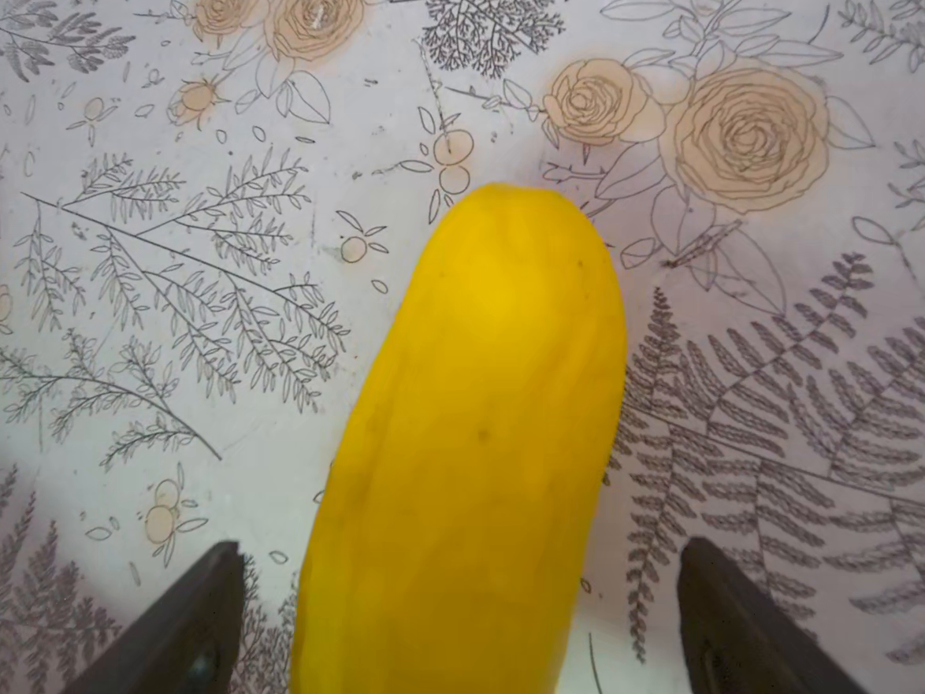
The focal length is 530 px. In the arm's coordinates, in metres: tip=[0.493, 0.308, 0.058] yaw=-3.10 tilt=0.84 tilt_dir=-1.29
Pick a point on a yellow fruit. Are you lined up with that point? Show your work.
Yellow fruit: pixel (447, 547)
Going straight down, the gripper lands at: (455, 571)
Offset right in the picture ~ 0.002 m
Offset up in the picture ~ 0.005 m
Picture right, in the arm's axes = (cos(yaw), sin(yaw)) = (cos(-3.10), sin(-3.10)) = (-0.999, -0.042)
Picture up, in the arm's axes = (-sin(yaw), cos(yaw)) = (0.042, -0.999)
Move = offset right * picture right + offset up * picture up = 0.002 * (-0.999, -0.042) + 0.005 * (0.042, -0.999) = (-0.002, -0.005) m
New position = tip + move = (0.493, 0.308) + (-0.002, -0.005) = (0.491, 0.303) m
Distance to move = sqrt((-0.002)**2 + (-0.005)**2) = 0.005 m
Lined up (within 0.02 m)? 0.005 < 0.02, so yes
